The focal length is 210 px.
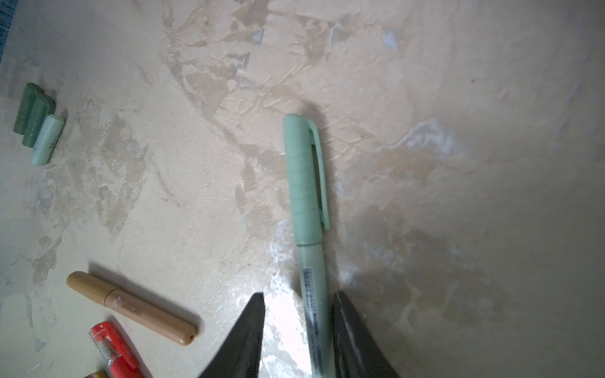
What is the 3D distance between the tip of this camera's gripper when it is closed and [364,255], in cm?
3.7

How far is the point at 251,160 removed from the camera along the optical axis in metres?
0.124

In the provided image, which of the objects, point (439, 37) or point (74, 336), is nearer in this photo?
point (439, 37)

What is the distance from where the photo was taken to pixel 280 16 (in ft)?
0.401

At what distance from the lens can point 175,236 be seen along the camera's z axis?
14.5 centimetres

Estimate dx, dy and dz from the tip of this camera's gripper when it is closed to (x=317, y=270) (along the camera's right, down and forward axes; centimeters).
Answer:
(0.9, -1.5, 0.1)

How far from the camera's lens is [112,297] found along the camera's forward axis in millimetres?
153

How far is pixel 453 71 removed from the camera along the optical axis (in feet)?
0.283

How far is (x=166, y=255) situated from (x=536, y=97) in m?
0.205

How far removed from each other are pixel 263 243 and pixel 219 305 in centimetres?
4.7

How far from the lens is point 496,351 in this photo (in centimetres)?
7.6

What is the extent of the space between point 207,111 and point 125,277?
0.137 meters

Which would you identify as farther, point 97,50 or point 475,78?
point 97,50

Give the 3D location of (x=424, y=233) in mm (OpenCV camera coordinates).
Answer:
(51, 18, 87)

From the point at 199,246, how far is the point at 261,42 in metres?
0.123

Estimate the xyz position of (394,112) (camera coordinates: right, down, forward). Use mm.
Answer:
(42, -30, 94)

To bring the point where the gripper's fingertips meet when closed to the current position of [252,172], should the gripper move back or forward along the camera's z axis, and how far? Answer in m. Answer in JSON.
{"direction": "forward", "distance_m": 0.029}

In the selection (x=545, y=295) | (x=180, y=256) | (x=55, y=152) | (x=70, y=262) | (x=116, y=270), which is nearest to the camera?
(x=545, y=295)

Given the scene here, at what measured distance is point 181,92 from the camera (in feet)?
0.500

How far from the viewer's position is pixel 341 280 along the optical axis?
3.88 inches

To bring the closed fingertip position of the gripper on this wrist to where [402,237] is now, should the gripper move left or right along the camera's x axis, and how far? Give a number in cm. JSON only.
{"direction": "right", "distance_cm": 4.5}

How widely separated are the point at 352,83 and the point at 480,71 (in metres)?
0.050

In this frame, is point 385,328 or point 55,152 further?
point 55,152

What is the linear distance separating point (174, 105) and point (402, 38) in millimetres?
149

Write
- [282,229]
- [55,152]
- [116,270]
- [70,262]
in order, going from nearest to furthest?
[282,229] → [116,270] → [70,262] → [55,152]

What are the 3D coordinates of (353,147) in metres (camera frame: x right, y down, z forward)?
(0.026, -0.017, 0.101)

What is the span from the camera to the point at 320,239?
0.322 feet
